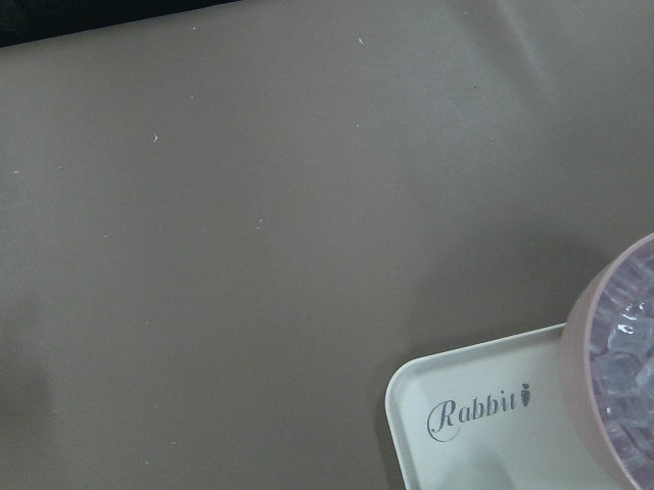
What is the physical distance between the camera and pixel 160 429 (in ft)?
1.148

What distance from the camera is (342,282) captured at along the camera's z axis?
15.39 inches

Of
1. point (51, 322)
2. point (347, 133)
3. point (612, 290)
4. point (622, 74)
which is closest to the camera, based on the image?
point (612, 290)

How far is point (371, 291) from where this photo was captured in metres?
0.390

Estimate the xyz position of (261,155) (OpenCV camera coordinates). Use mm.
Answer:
(-59, -82, 422)

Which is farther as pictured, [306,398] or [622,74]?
[622,74]

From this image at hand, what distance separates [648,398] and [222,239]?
1.080ft

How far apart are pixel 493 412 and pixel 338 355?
0.412 feet

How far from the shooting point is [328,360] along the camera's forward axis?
1.217 ft

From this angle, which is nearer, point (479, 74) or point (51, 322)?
point (51, 322)

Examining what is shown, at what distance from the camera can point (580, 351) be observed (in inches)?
11.17

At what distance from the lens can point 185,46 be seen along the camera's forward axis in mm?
453

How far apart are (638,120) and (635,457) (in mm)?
319

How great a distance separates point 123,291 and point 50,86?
21.0 centimetres

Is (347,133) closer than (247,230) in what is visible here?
No

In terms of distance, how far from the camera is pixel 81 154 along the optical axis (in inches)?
16.27

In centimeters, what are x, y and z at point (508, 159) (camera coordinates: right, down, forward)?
(16.5, -8.1, 43.4)

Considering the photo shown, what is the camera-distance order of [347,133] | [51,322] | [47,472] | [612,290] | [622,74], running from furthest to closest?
1. [622,74]
2. [347,133]
3. [51,322]
4. [47,472]
5. [612,290]

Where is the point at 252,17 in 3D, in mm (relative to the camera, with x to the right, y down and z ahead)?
(-73, -226, 467)

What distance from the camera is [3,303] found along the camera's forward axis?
0.372 metres

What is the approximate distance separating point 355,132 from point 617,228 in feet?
0.812

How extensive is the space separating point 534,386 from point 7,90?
0.521 m

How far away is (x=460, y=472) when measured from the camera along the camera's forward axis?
350 millimetres
